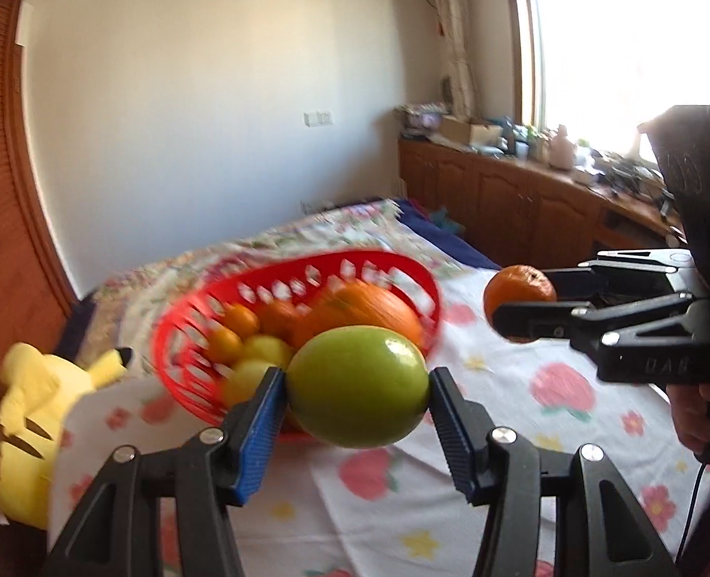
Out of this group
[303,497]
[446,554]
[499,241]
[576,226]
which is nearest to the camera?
[446,554]

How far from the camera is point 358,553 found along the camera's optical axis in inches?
6.55

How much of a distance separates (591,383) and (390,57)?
2266mm

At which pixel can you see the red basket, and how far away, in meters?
(178,333), 0.259 meters

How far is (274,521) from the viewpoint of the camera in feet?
0.62

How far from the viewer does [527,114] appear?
149.9 centimetres

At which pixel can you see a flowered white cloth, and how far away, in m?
(516,415), 0.255 m

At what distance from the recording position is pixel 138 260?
1.75m

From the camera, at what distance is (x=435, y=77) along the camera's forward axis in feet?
6.38

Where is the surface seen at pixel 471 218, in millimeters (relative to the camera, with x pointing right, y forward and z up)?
(676, 1723, 414)

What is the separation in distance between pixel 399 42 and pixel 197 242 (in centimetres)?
197.0

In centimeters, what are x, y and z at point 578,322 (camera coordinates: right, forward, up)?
(10.2, 11.7, -1.5)

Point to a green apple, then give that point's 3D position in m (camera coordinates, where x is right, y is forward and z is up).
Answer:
(358, 393), at (0.001, 0.100, -0.034)

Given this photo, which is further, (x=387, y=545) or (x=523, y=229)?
(x=523, y=229)

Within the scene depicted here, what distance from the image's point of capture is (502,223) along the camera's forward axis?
151.2 centimetres

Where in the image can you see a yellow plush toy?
(40, 405)

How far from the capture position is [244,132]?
5.516 ft

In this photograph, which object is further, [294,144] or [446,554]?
[294,144]

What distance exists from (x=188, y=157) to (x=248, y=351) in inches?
71.84

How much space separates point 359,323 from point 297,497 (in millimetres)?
156

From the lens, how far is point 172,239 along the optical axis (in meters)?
1.80
